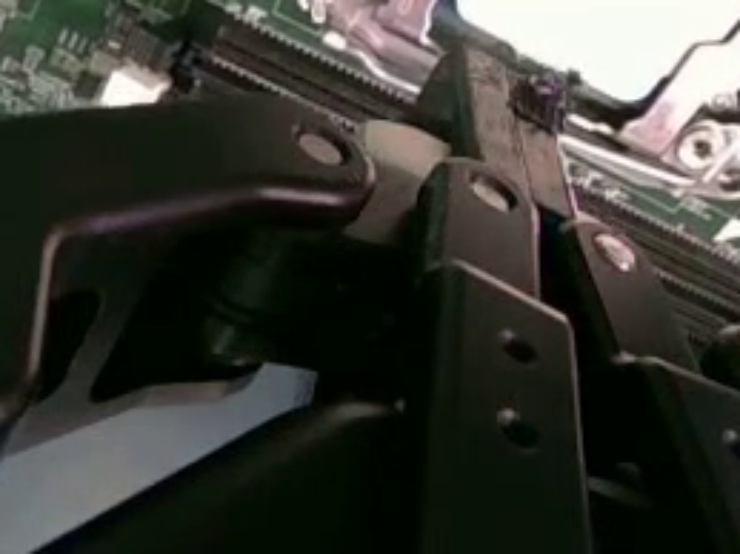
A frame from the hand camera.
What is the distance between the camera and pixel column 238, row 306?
4 inches

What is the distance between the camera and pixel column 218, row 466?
3 inches

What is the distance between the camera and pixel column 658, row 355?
4 inches

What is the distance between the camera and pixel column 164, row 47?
7 inches

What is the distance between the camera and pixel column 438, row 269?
4 inches

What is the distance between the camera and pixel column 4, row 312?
3 inches

